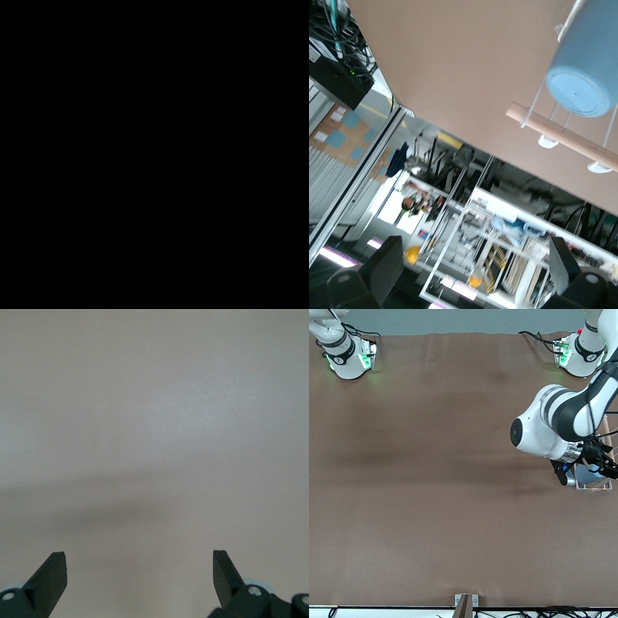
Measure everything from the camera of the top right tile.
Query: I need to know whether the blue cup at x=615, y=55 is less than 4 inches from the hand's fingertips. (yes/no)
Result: no
